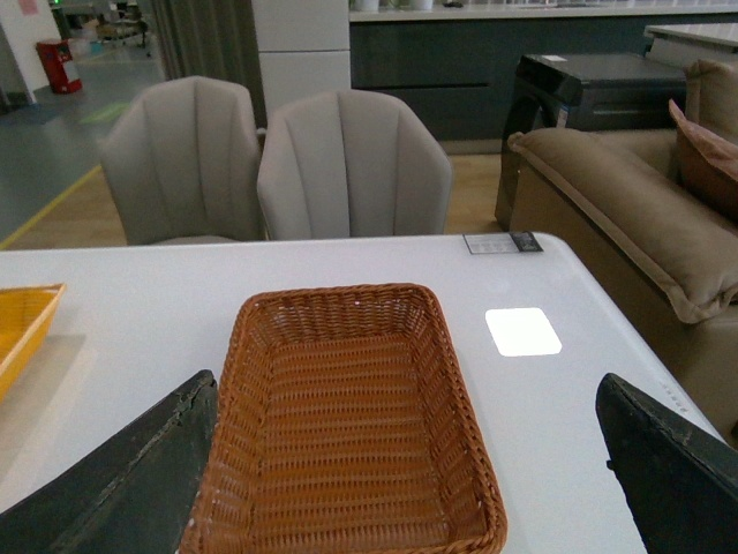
Which way is the basket near (x=346, y=405) from the hand, and how far along each of the hand's axes (cm)? Positive means right and up and forward.
=> [-3.4, -30.4, 29.7]
